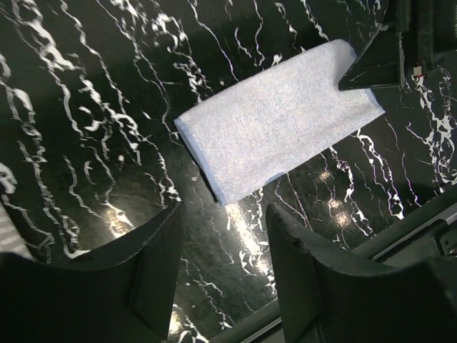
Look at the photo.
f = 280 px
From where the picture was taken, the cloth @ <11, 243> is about 0.271 m away.
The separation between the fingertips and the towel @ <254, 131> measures 0.224 m.
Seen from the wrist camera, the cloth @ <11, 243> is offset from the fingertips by 0.213 m left.
